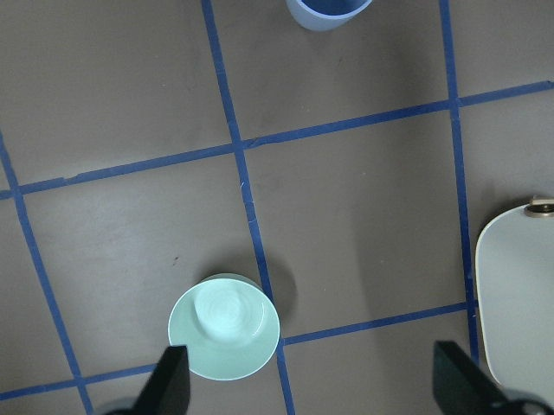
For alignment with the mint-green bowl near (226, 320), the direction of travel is left.
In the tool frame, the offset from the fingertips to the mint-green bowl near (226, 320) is 7.4 cm to the left, 10.8 cm down and 30.1 cm forward.
